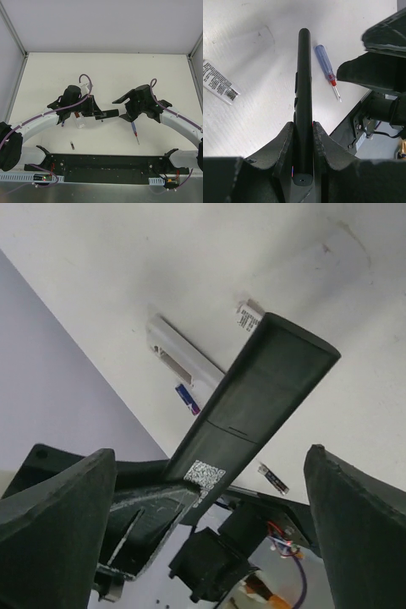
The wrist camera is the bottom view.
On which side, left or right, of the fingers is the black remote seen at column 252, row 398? right
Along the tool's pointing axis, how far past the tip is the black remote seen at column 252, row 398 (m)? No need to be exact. 0.03 metres
